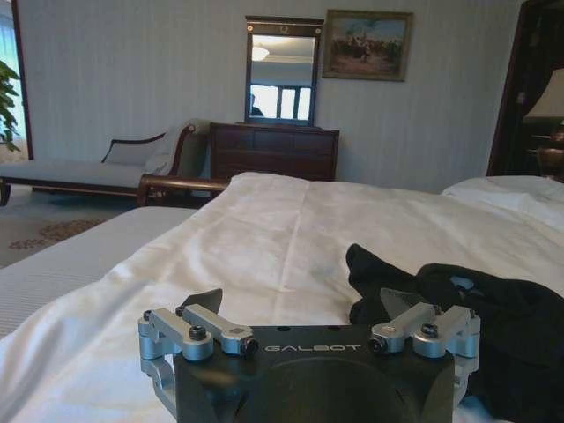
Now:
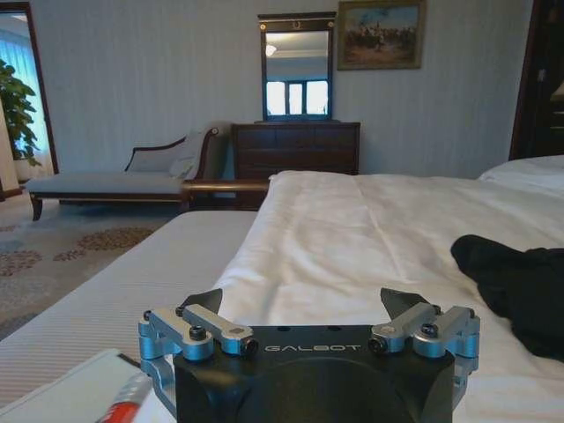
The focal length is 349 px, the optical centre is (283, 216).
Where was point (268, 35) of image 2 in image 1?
[254, 37]
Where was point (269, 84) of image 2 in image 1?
[253, 87]
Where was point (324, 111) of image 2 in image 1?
[306, 117]
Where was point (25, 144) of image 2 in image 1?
[5, 128]
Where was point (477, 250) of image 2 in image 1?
[356, 260]
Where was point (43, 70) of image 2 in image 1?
[24, 53]
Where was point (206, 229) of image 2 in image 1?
[153, 225]
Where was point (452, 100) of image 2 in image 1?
[434, 115]
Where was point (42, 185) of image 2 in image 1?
[11, 170]
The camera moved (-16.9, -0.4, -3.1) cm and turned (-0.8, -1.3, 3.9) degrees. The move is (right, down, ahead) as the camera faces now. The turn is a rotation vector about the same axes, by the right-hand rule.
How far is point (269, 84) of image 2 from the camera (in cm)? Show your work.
In image 1: (253, 87)
Lens distortion: small
Corrected for the turn = (253, 87) rotated by (0.8, 1.3, -3.9) degrees = (252, 84)
Shift in x = 252 − 269 = -17 px
Pixels from centre = 252 − 283 = -31 px
Depth = (focal length × move right − pixels from centre × move ahead) ÷ shift = (349 × (-16.9) − (-31) × (-3.1)) ÷ (-17) = (-5898.1 − 96.1) ÷ (-17) = -5994.2 ÷ (-17) = 352.6 cm
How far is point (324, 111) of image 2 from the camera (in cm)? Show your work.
In image 1: (306, 117)
Lens distortion: small
Corrected for the turn = (306, 117) rotated by (0.8, 1.3, -3.9) degrees = (307, 110)
Shift in x = 307 − 324 = -17 px
Pixels from centre = 307 − 283 = 24 px
Depth = (focal length × move right − pixels from centre × move ahead) ÷ shift = (349 × (-16.9) − 24 × (-3.1)) ÷ (-17) = (-5898.1 − (-74.4)) ÷ (-17) = -5823.7 ÷ (-17) = 342.6 cm
